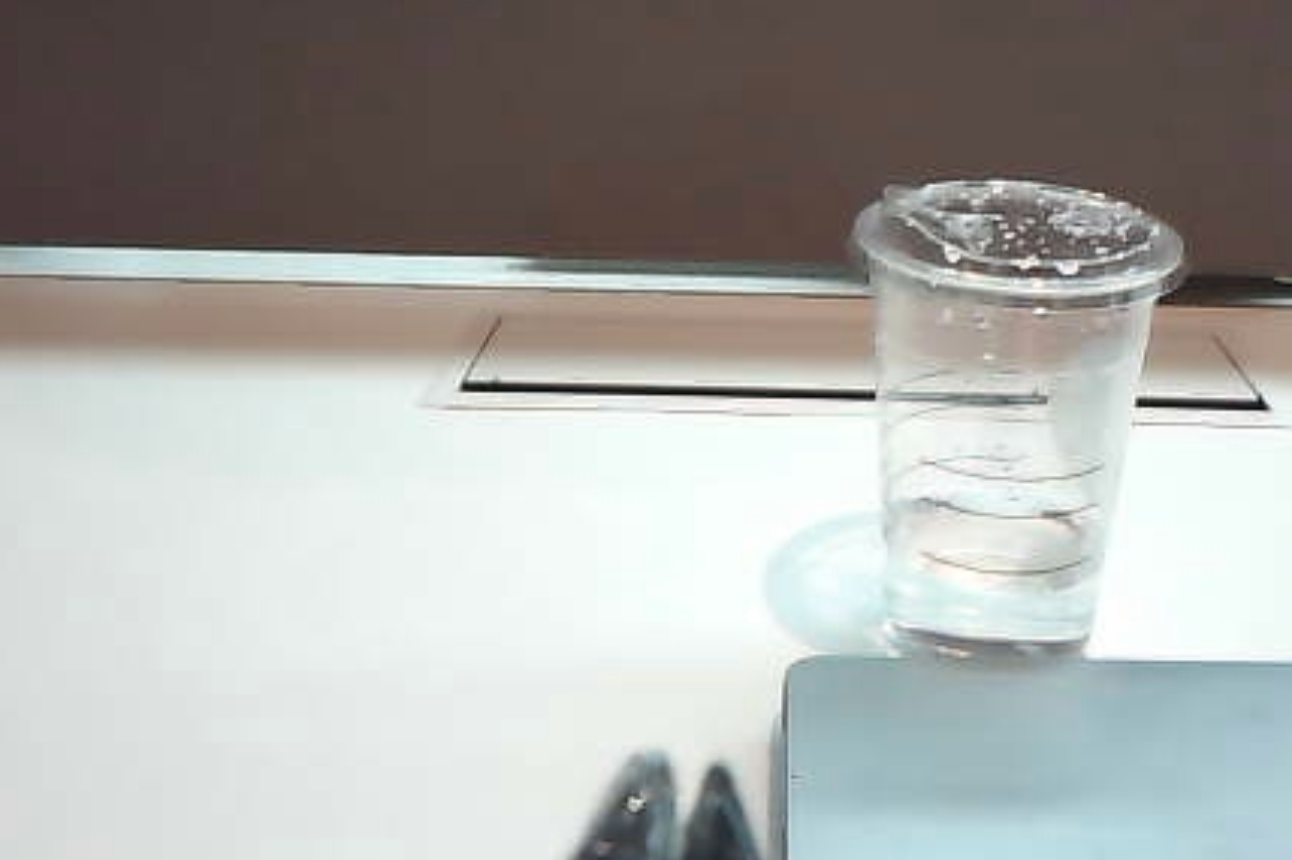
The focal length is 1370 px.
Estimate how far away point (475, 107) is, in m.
0.708
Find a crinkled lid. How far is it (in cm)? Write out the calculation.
Location: (1003, 236)
Endpoints: (855, 224), (1180, 251)
Size in pixels = √((1180 − 855)² + (251 − 224)²) = 326 px
Actual size ≈ 9.2 cm
Distance from the camera = focal length × actual size ÷ size in pixels = 1370 × 9.2 ÷ 326 = 38.7 cm
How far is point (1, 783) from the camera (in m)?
0.375
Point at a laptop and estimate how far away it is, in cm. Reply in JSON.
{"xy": [1076, 819], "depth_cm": 34.6}
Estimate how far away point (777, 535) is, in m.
0.511
